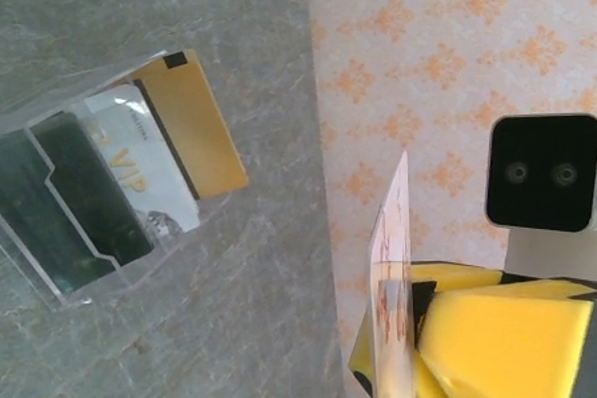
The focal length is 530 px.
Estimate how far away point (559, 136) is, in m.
0.183
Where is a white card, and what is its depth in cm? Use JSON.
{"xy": [140, 161], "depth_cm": 30.2}
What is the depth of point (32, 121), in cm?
25.0
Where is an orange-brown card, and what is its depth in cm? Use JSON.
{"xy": [200, 121], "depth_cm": 32.9}
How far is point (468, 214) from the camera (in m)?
0.688
